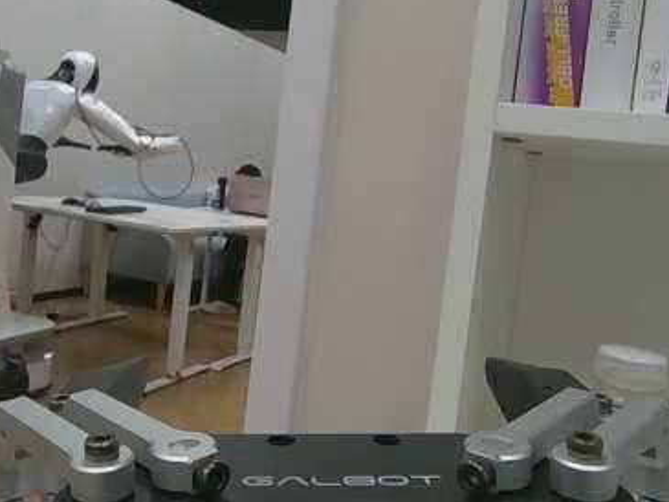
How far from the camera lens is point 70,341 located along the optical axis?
3.553 m

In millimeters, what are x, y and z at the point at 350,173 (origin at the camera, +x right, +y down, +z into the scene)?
(15, -80, 734)

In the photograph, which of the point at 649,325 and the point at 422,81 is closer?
the point at 649,325

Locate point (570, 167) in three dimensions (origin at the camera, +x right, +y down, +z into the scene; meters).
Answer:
(0.207, -0.075, 0.653)

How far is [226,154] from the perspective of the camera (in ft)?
17.385

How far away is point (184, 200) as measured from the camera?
4269mm

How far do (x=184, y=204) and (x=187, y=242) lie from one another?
133.0cm

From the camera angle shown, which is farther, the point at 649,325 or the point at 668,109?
the point at 649,325

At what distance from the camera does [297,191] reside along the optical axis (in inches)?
29.21

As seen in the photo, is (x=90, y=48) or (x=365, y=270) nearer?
(x=365, y=270)

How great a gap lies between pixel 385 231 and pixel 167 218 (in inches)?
106.30

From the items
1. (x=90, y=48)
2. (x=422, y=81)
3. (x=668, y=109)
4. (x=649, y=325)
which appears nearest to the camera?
(x=668, y=109)

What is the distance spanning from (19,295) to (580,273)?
10.697 feet

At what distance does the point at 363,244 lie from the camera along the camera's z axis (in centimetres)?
73.5

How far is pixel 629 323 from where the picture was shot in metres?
0.649

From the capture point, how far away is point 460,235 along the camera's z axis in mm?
454

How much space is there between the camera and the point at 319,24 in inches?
28.42

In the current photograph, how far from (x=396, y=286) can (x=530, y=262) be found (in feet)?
0.428

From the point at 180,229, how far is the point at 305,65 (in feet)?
7.544

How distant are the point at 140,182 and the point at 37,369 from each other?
5.579 ft

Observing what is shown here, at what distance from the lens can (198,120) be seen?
502.2 cm

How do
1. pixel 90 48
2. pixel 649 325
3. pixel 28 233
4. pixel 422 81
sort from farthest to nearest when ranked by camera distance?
pixel 90 48, pixel 28 233, pixel 422 81, pixel 649 325

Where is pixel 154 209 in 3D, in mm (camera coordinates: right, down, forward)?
(-903, -209, 3550)
